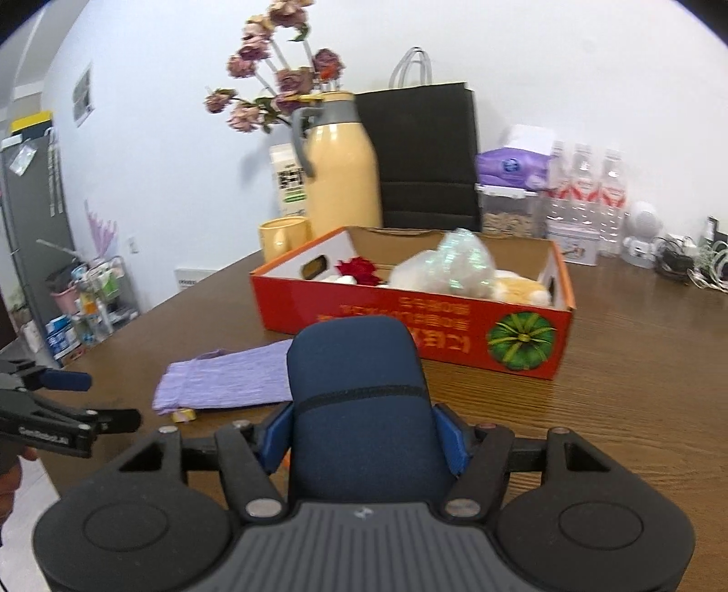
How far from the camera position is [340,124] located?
51.3cm

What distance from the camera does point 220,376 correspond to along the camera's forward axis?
0.307 metres

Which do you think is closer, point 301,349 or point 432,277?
point 301,349

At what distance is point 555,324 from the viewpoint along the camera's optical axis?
241 mm

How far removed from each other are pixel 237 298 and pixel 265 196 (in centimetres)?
56.4

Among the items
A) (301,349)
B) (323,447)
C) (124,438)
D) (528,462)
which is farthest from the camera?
(124,438)

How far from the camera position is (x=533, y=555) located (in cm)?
4.0

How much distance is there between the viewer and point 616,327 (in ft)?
1.087

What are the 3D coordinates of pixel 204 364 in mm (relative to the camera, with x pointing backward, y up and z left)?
(-324, -37, 168)

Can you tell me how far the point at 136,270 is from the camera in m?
1.485

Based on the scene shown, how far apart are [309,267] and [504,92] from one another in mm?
554

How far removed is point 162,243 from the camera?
4.183ft

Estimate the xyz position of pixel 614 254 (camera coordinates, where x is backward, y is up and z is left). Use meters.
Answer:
(-0.563, 0.156, -0.527)

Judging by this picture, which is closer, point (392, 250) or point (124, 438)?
point (124, 438)

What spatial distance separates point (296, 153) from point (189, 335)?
1.115 ft

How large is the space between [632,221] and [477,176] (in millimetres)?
339

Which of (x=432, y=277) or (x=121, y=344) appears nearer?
(x=432, y=277)

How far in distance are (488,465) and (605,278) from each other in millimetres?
557

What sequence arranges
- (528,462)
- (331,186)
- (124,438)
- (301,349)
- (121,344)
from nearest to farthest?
1. (528,462)
2. (301,349)
3. (124,438)
4. (121,344)
5. (331,186)

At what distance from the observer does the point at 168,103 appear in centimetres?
90.1

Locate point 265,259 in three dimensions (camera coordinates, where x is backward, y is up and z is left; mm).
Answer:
(-629, 134, 193)

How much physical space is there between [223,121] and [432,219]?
768mm

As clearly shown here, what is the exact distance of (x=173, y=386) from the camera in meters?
0.275
